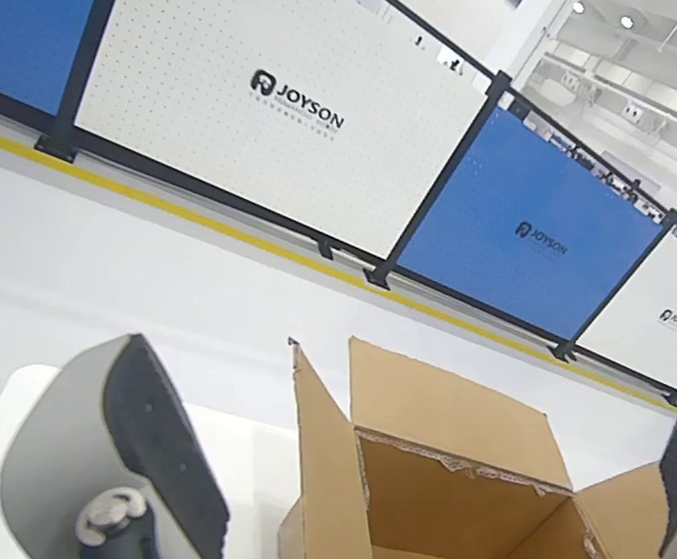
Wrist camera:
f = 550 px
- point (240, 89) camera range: 2.33 meters
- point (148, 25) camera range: 2.16 meters
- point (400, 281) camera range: 3.05 meters
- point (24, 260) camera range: 1.71 meters
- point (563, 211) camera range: 2.89 meters
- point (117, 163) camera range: 2.43 meters
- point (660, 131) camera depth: 6.47 meters
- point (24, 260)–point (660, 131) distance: 7.06 meters
